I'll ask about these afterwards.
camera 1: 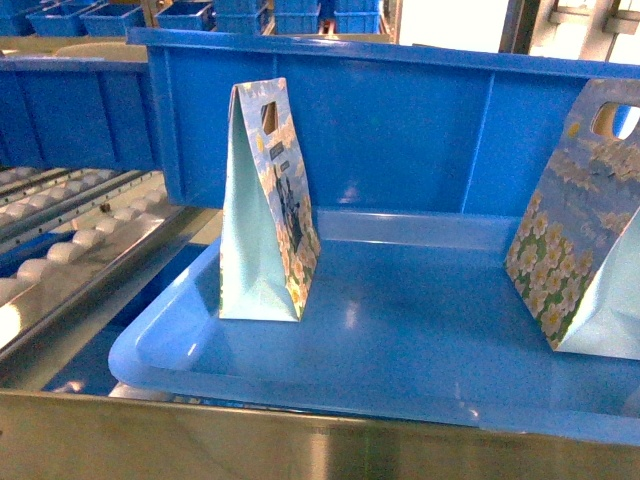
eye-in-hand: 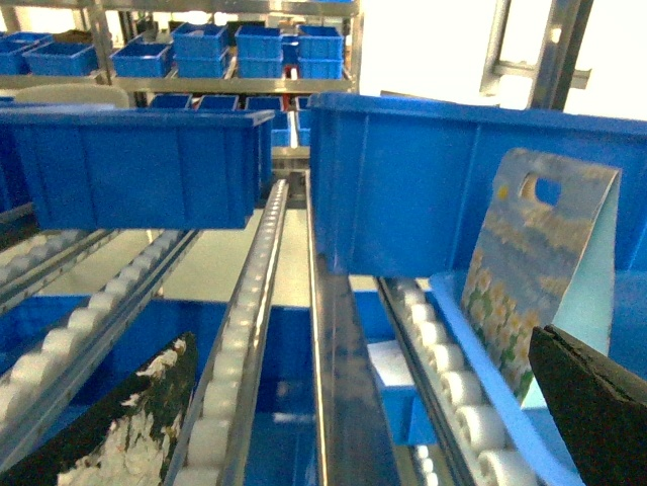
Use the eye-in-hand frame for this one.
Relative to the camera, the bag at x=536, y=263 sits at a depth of 270 mm.
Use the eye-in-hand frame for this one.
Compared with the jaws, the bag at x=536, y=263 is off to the right.
